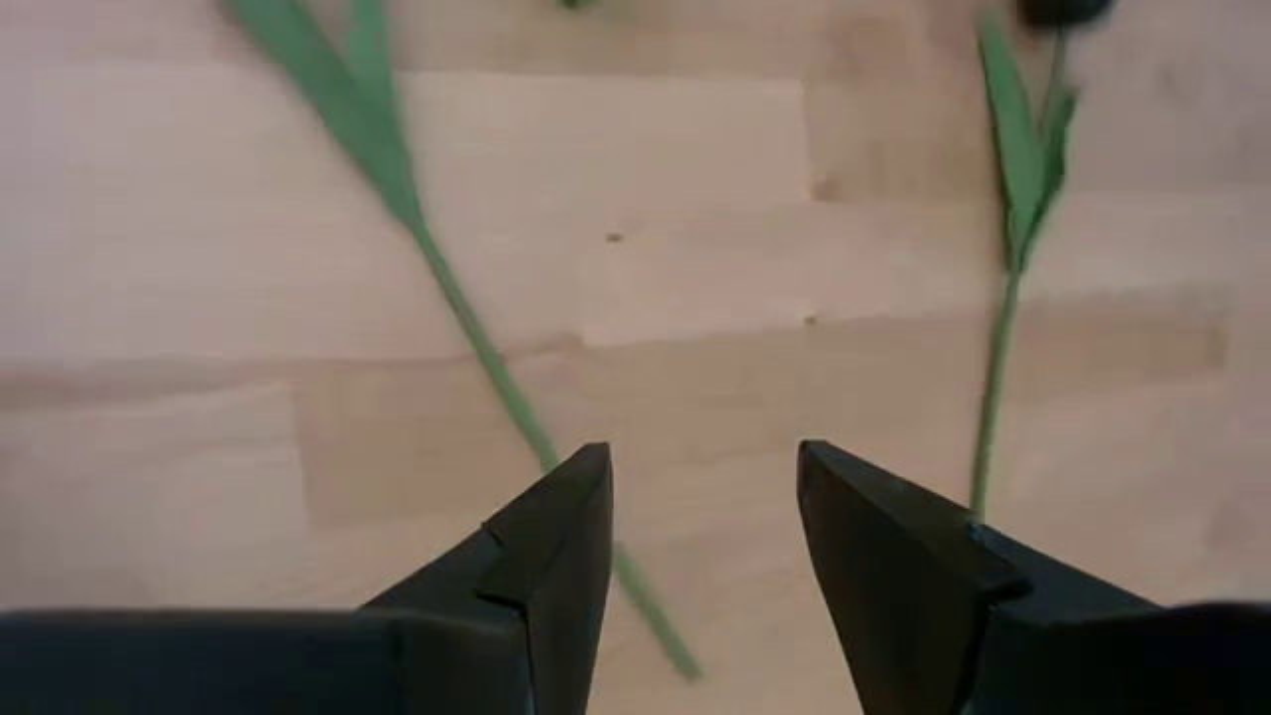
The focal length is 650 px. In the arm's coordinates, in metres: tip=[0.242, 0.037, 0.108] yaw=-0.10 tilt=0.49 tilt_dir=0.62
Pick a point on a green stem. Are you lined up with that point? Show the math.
Green stem: at (489, 362)
Going straight down, the gripper lands at: (543, 408)
Offset right in the image ≈ -0.018 m
Offset up in the image ≈ 0.015 m
Image right, in the arm's axes = (cos(yaw), sin(yaw)) = (cos(-0.10), sin(-0.10)) = (0.995, -0.100)
Image up, in the arm's axes = (-sin(yaw), cos(yaw)) = (0.100, 0.995)
Move = offset right * image right + offset up * image up = -0.018 * (0.995, -0.100) + 0.015 * (0.100, 0.995) = (-0.016, 0.017) m
Target = tip + move = (0.242, 0.037) + (-0.016, 0.017) = (0.226, 0.054) m
Length of the move = sqrt((-0.016)^2 + 0.017^2) = 0.023 m
Lined up (within 0.02 m)? 0.023 >= 0.02, so no
